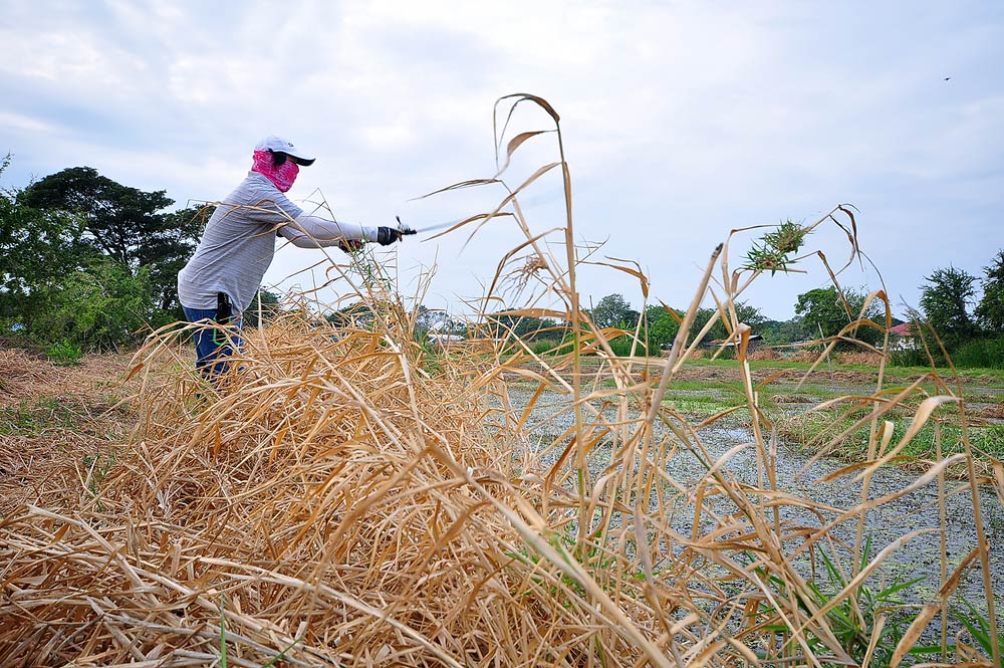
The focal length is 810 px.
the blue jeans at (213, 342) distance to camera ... 3.43 m
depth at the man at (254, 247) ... 4.37 m
